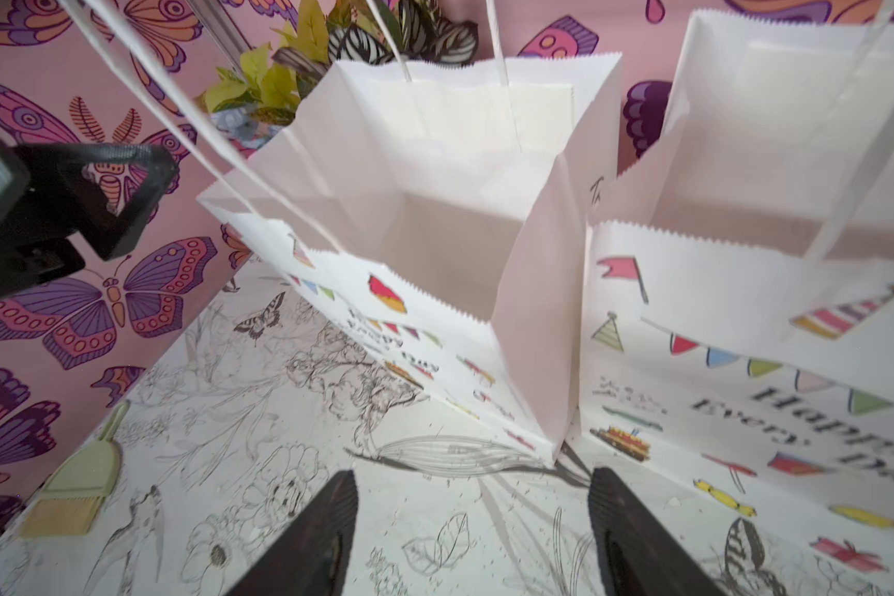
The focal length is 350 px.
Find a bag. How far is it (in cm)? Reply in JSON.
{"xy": [777, 373], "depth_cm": 13.7}
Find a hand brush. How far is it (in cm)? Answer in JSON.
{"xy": [78, 488], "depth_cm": 45.7}
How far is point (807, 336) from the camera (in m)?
0.117
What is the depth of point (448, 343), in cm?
16.3
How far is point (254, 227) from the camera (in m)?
0.192
